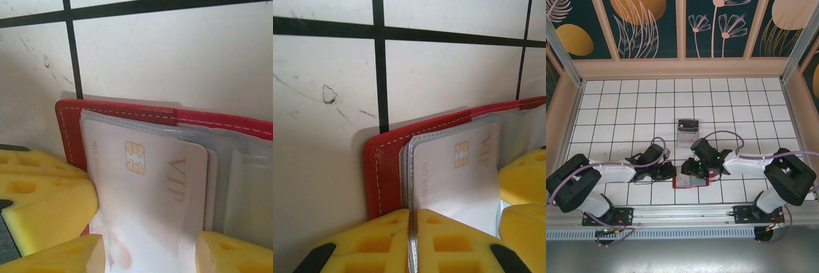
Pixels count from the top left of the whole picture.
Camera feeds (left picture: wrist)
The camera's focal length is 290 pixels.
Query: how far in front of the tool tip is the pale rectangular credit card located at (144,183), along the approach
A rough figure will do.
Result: The pale rectangular credit card located at (144,183): 2 cm.
